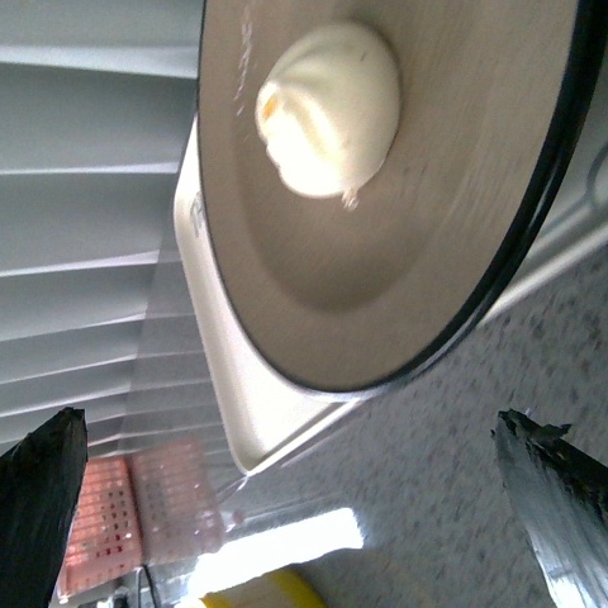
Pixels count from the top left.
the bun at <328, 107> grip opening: 5 centimeters
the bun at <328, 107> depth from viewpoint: 16 centimeters
